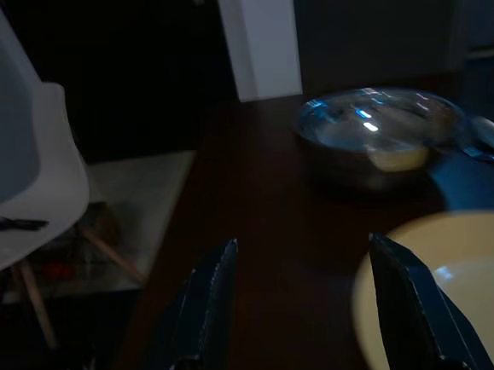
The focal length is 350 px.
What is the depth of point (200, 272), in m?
0.087
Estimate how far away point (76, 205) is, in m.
0.912
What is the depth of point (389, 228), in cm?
30.2
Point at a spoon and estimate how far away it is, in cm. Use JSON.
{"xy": [491, 134], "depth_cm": 39.1}
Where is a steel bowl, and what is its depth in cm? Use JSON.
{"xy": [370, 140], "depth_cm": 37.9}
